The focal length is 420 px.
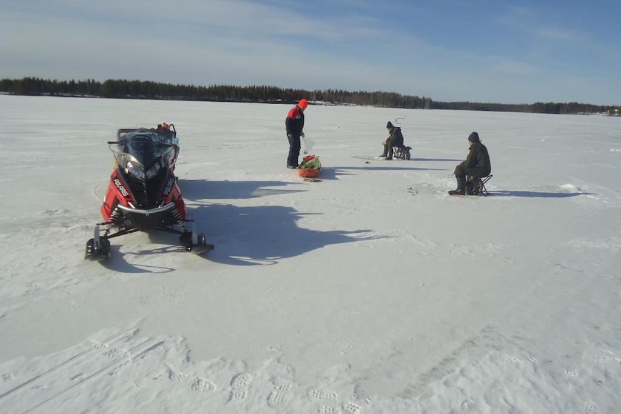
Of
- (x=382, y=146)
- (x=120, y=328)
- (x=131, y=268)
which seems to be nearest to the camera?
(x=120, y=328)

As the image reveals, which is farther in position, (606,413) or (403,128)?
(403,128)

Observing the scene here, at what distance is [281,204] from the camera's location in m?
7.02

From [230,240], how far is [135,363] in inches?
98.1

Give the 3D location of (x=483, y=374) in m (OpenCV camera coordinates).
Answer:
(1.18, 1.14, 2.88)

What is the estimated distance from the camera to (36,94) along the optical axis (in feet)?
201

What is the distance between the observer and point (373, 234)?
5652mm

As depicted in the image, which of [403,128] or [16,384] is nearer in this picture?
[16,384]

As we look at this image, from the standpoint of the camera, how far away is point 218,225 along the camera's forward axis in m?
5.83

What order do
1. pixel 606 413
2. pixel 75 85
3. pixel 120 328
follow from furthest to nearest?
pixel 75 85 → pixel 120 328 → pixel 606 413

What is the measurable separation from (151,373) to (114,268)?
1866 millimetres

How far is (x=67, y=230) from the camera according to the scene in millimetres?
5316

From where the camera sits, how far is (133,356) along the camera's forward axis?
2910 mm

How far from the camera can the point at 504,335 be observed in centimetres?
335

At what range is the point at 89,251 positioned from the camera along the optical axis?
4.40 m

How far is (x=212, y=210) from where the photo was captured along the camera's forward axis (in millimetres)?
6590

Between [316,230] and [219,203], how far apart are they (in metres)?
2.05

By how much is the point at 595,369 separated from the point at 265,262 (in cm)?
305

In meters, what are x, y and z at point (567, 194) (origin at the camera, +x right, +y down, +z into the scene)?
(5.32, -0.26, 8.73)

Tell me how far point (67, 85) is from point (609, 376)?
7997 cm

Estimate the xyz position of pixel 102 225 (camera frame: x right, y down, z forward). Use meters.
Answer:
(-2.66, 0.24, 5.42)

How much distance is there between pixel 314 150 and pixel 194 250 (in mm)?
9812
